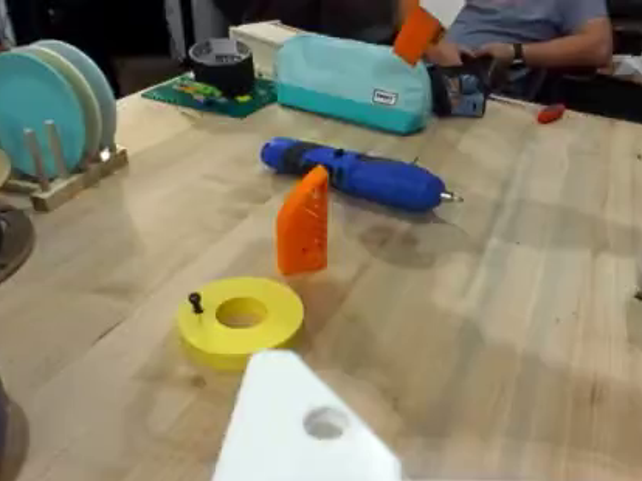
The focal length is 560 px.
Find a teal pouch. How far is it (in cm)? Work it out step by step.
Location: (355, 81)
Opposite edges: (273, 66), (430, 97)
Size in pixels = √((430 - 273)² + (97 - 66)²) = 160 px
Actual size ≈ 22.9 cm
Distance from the camera = focal length × actual size / size in pixels = 560 × 22.9 / 160 = 80.2 cm
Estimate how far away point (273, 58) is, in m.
0.916
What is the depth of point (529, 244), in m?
0.561
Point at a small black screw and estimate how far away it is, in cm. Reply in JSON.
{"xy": [194, 301], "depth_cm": 40.0}
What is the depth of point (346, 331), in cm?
43.0
